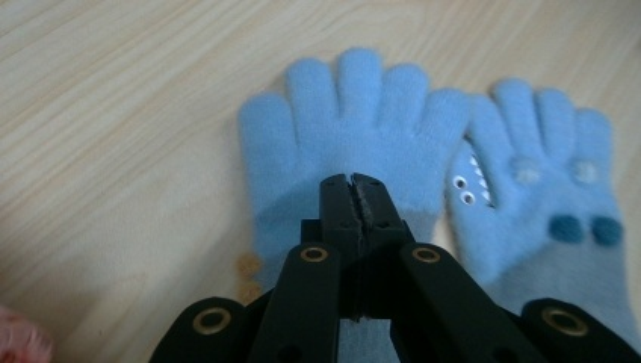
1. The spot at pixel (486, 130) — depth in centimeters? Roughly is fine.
The spot at pixel (486, 130) has a depth from the camera of 15 cm.
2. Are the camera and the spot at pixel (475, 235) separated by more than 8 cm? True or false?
true
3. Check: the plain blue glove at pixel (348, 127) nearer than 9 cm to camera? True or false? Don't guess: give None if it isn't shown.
false
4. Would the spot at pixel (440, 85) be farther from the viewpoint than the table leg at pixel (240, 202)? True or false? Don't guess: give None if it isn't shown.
None
